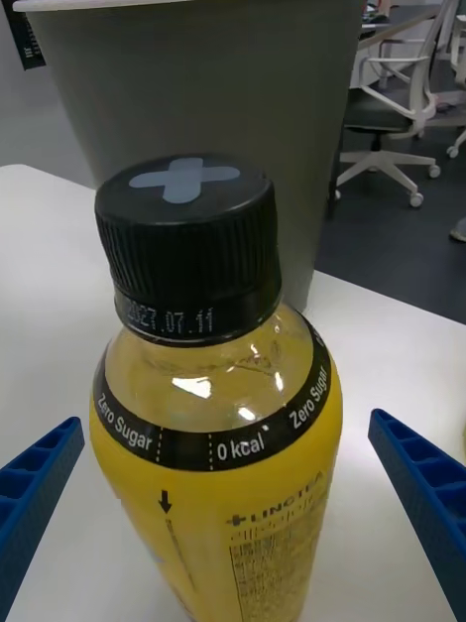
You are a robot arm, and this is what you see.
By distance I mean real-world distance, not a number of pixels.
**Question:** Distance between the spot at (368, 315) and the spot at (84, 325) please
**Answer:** 0.252m

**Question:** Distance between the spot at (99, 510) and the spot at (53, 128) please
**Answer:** 1.662m

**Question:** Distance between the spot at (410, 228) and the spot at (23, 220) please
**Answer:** 1.705m

